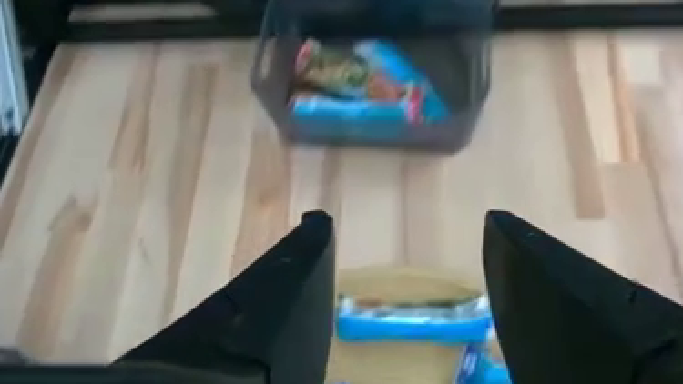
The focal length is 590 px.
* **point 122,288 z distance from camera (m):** 0.500
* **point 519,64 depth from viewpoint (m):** 0.554
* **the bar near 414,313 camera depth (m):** 0.435
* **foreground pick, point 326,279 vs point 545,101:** point 326,279
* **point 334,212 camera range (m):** 0.510
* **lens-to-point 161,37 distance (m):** 0.615
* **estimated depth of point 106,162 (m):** 0.557
